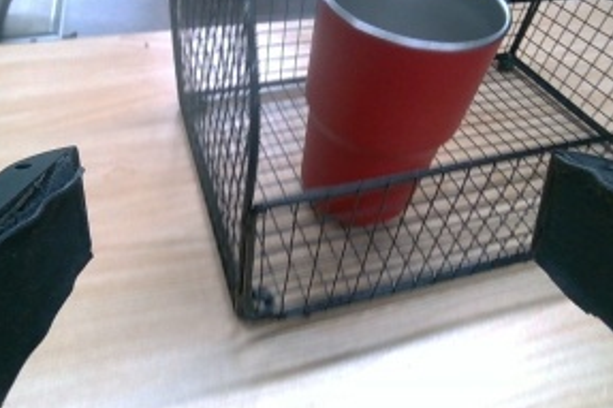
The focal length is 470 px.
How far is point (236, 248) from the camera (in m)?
0.242
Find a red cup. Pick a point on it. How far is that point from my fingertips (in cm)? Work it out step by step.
Where the fingertips would meet: at (304, 166), depth ≈ 11.2 cm
Red cup: at (411, 24), depth ≈ 25.4 cm
Forward = object depth − fingertip depth = 25.4 − 11.2 = 14.2 cm
Right of the fingertips ≈ 7.1 cm
Down from the fingertips ≈ -7.6 cm
Total distance = √(forward² + right² + down²) = √(14.2² + 7.1² + (-7.6)²) = 17.6 cm
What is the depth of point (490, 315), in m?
0.256
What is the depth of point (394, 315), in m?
0.252
